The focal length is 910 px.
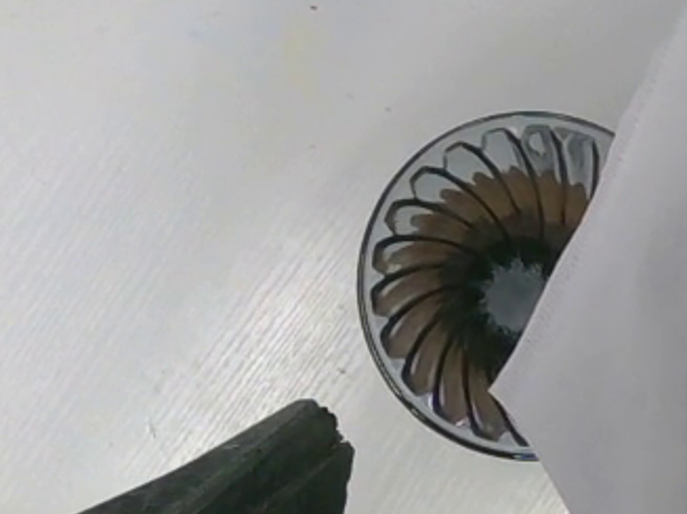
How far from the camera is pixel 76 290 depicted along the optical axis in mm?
462

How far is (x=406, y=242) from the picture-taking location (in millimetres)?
334

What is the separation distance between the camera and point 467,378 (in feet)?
1.076

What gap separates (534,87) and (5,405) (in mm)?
290

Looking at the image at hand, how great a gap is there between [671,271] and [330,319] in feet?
0.962

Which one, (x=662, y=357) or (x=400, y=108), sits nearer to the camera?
(x=662, y=357)

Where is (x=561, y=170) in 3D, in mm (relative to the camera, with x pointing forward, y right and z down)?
(319, 77, -31)

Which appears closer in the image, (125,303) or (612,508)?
(612,508)

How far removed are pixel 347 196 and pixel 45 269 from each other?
0.465 ft

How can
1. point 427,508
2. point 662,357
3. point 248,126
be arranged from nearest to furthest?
point 662,357 < point 427,508 < point 248,126

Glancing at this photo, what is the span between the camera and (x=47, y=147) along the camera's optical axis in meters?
0.472

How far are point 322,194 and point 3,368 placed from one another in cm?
16.5

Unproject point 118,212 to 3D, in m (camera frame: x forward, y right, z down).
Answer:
(0.465, -0.101, -0.020)

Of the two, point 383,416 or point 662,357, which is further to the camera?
point 383,416

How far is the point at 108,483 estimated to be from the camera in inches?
17.71

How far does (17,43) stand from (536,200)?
0.274 meters

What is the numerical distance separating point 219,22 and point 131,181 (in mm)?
87

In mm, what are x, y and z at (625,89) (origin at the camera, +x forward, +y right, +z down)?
(450, 142, -86)

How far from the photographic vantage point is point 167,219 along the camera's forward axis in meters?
0.462

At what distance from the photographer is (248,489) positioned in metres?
0.110

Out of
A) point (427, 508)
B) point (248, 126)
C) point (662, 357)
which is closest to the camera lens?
point (662, 357)

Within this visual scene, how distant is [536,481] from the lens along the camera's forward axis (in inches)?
16.96

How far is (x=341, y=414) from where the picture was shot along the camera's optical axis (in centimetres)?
44.3
